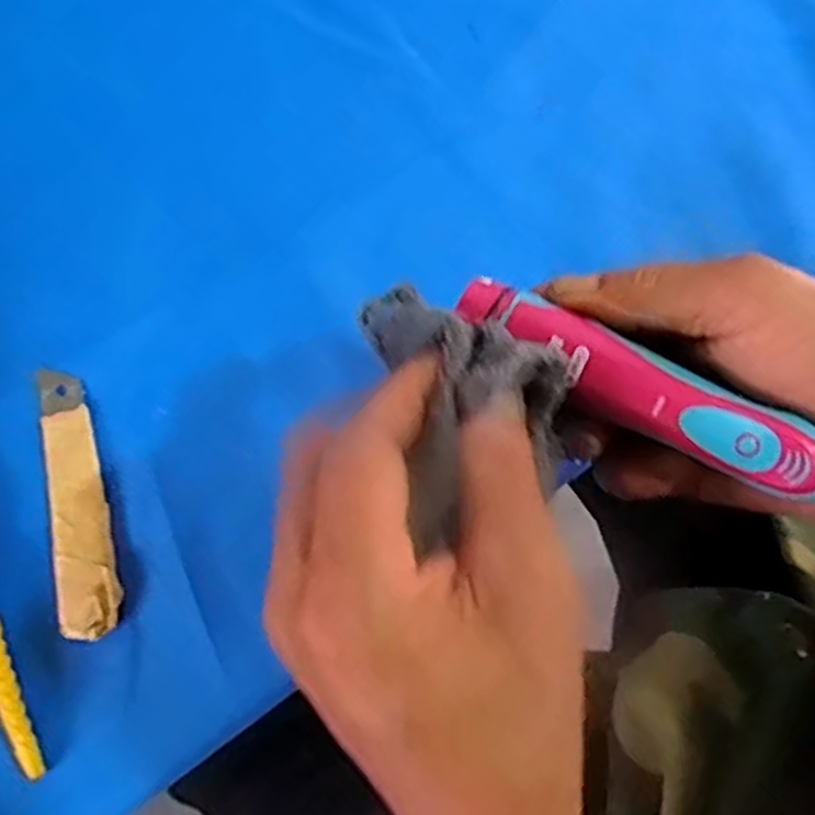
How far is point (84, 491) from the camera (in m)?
0.34
